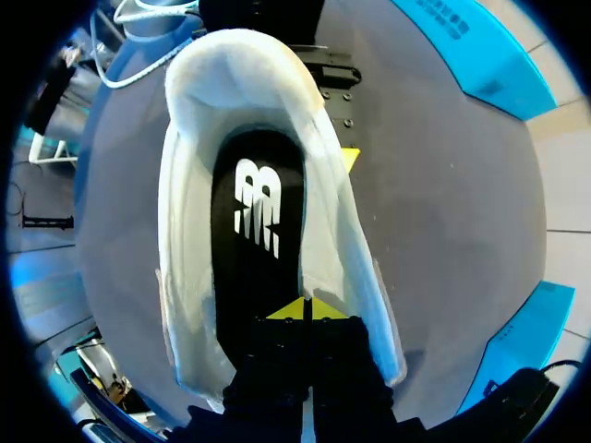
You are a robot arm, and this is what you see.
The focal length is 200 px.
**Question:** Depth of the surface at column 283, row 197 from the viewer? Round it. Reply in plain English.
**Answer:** The distance from the camera to the surface at column 283, row 197 is 11 cm.

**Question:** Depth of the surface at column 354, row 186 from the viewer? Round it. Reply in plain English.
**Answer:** The distance from the camera to the surface at column 354, row 186 is 16 cm.

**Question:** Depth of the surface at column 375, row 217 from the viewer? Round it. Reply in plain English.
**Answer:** The distance from the camera to the surface at column 375, row 217 is 16 cm.

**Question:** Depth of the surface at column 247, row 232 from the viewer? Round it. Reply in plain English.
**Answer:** The distance from the camera to the surface at column 247, row 232 is 11 cm.

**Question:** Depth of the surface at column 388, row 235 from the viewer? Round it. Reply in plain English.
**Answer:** The distance from the camera to the surface at column 388, row 235 is 16 cm.

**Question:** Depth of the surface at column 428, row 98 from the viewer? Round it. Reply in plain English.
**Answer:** The distance from the camera to the surface at column 428, row 98 is 16 cm.

